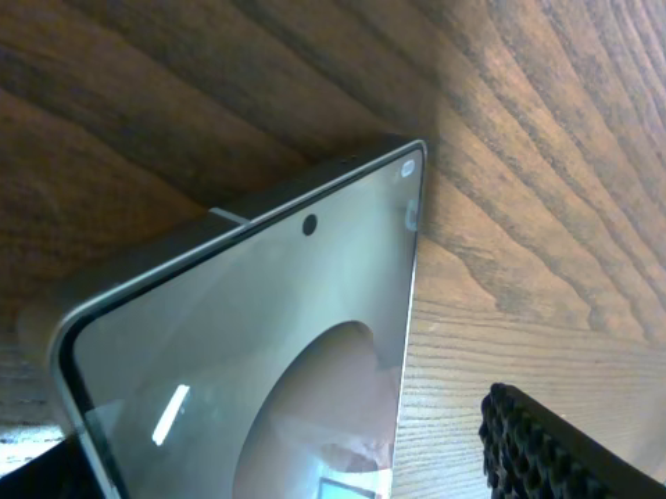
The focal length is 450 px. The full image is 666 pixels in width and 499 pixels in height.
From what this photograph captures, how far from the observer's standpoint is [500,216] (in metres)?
0.134

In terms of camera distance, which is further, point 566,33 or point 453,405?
point 453,405

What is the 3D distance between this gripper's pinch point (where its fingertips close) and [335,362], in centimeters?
1.0

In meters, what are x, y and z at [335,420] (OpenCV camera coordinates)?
(0.001, 0.042, 0.109)

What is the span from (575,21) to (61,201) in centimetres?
12.6

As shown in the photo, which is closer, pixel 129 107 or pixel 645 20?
pixel 129 107

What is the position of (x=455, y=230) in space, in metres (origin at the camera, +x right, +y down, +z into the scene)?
(0.034, -0.005, 0.125)

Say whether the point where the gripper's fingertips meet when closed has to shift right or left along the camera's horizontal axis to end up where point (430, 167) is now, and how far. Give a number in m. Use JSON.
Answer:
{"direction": "right", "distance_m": 0.025}

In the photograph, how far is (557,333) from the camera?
0.642 feet

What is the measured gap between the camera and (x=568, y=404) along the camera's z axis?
0.805ft

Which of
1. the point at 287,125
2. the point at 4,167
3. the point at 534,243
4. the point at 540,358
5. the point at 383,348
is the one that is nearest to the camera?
the point at 4,167

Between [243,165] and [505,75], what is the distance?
7.0 cm

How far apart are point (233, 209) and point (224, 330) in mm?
21

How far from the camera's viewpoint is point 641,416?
365 millimetres

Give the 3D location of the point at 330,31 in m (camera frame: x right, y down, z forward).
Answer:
(0.000, -0.039, 0.081)

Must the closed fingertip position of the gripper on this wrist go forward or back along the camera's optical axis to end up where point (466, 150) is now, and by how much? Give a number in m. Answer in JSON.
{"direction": "forward", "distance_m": 0.019}

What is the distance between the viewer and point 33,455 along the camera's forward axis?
0.084 meters

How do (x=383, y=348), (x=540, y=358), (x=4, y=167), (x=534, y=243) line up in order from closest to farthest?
(x=4, y=167)
(x=383, y=348)
(x=534, y=243)
(x=540, y=358)

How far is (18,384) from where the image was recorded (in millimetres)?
77

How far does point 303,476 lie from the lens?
109 mm

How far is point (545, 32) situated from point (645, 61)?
0.183 feet

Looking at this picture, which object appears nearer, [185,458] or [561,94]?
[185,458]

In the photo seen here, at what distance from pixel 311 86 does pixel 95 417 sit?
0.064 metres

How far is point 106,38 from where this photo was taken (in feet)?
0.207

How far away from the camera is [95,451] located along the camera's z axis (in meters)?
0.065

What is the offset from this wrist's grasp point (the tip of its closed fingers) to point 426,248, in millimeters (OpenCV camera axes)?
(26, -34, 27)

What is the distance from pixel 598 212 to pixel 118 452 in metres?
0.172
